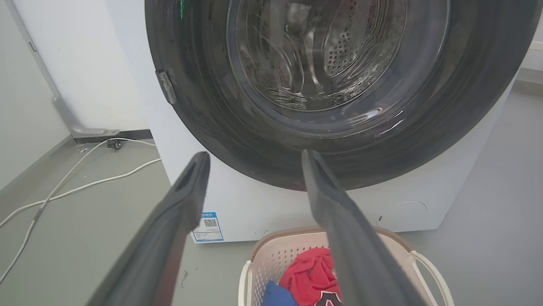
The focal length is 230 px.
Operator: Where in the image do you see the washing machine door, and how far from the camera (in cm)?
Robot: <334, 48>, 37.0 cm
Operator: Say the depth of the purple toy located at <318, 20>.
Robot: This image doesn't seem to have a purple toy in it.
